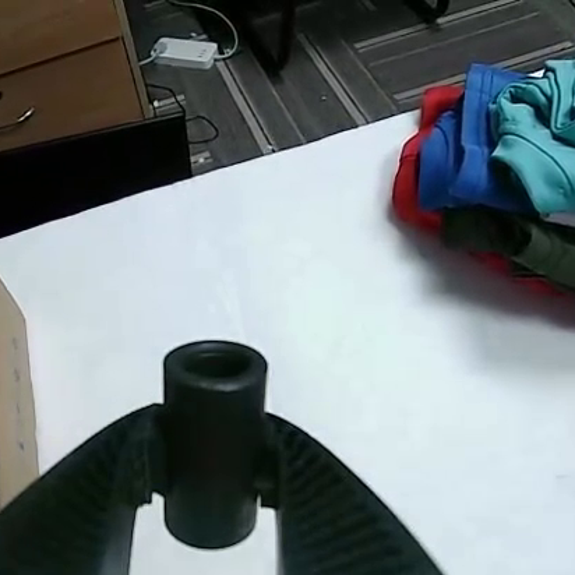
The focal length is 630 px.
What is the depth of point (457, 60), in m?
1.569
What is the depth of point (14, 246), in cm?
44.6
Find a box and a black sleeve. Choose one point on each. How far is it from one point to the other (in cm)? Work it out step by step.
Box: at (11, 351), depth ≈ 35.8 cm
Black sleeve: at (215, 420), depth ≈ 12.2 cm
Difference in the image plane ≈ 12.2 cm
Depth difference = 35.8 - 12.2 = 23.6 cm
Distance = sqrt(difference in the image plane^2 + depth difference^2) = sqrt(12.2^2 + 23.6^2) = 26.6 cm
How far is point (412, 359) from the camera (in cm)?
36.0
